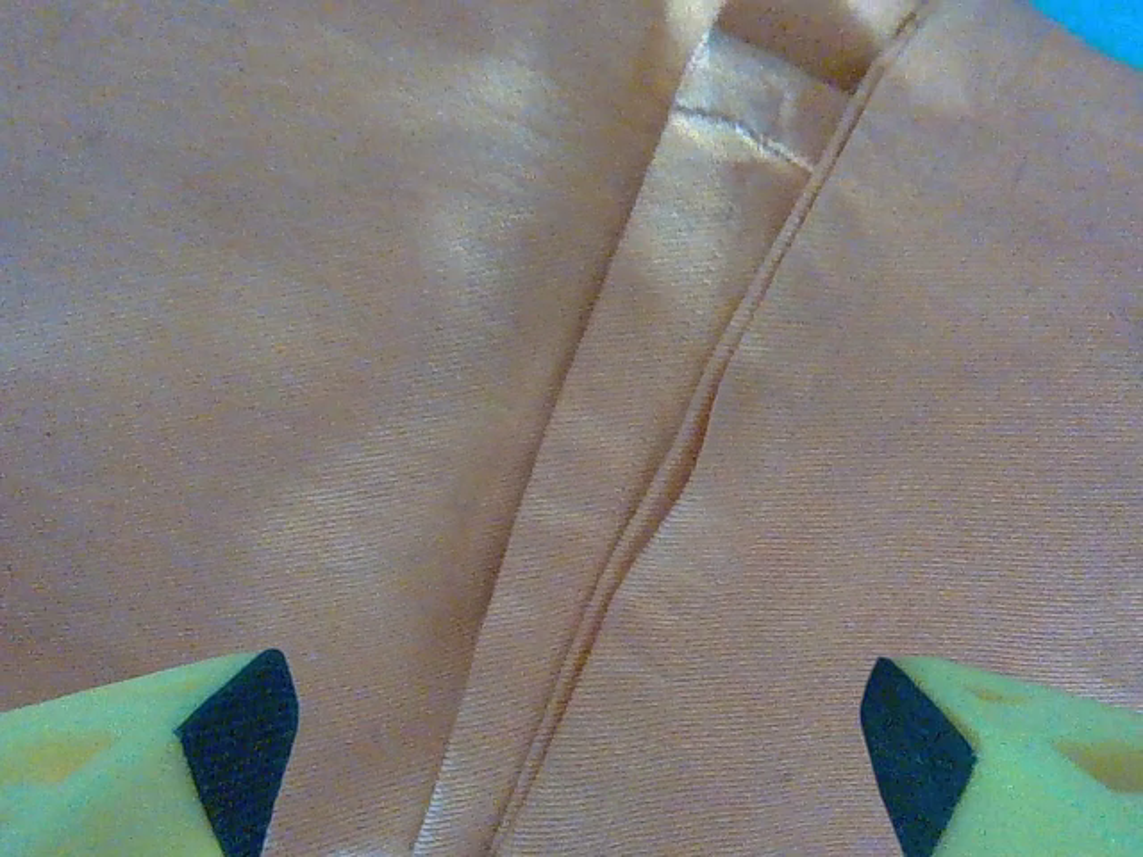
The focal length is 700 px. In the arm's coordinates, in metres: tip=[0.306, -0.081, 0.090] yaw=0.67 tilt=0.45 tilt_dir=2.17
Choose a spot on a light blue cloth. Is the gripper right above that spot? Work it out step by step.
Light blue cloth: at (1109, 34)
Going straight down, the gripper lands at: (570, 532)
Gap right in the image ≈ 0.122 m
Gap up in the image ≈ 0.117 m
Image right, in the arm's axes = (cos(yaw), sin(yaw)) = (cos(0.67), sin(0.67)) = (0.784, 0.621)
Image up, in the arm's axes = (-sin(yaw), cos(yaw)) = (-0.621, 0.784)
Move = gap right · image right + gap up · image up = 0.122 · (0.784, 0.621) + 0.117 · (-0.621, 0.784) = (0.023, 0.167) m
Target = tip + move = (0.306, -0.081) + (0.023, 0.167) = (0.329, 0.086) m
Length of the move = √(0.023² + 0.167²) = 0.169 m
Lined up (within 0.02 m)? 0.169 ≥ 0.02, so no
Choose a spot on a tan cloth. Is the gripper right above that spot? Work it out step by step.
Tan cloth: at (593, 374)
Going straight down, the gripper lands at: (570, 532)
Gap right in the image ≈ 0.005 m
Gap up in the image ≈ 0.038 m
Image right, in the arm's axes = (cos(yaw), sin(yaw)) = (cos(0.67), sin(0.67)) = (0.784, 0.621)
Image up, in the arm's axes = (-sin(yaw), cos(yaw)) = (-0.621, 0.784)
Move = gap right · image right + gap up · image up = 0.005 · (0.784, 0.621) + 0.038 · (-0.621, 0.784) = (-0.020, 0.033) m
Target = tip + move = (0.306, -0.081) + (-0.020, 0.033) = (0.286, -0.048) m
Length of the move = √((-0.020)² + 0.033²) = 0.039 m
Lined up (within 0.02 m)? 0.039 ≥ 0.02, so no
